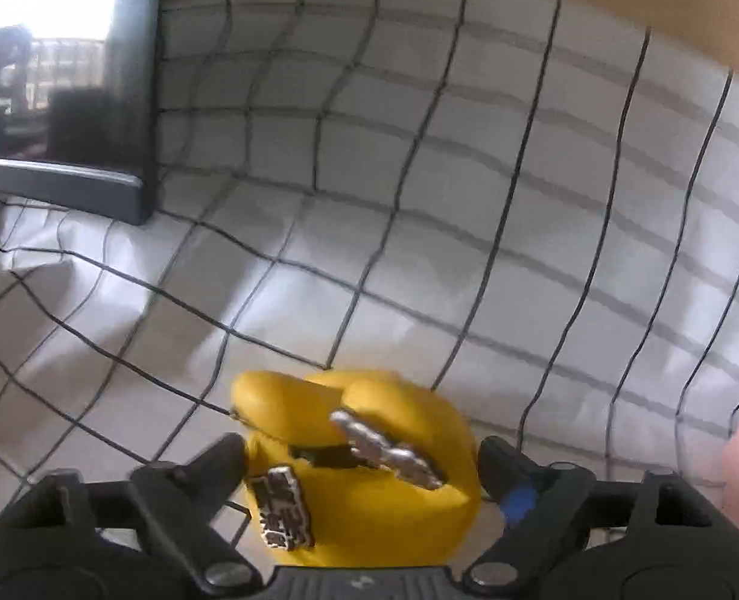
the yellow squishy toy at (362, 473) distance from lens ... 4.6 in
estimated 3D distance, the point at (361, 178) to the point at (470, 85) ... 2.7 in
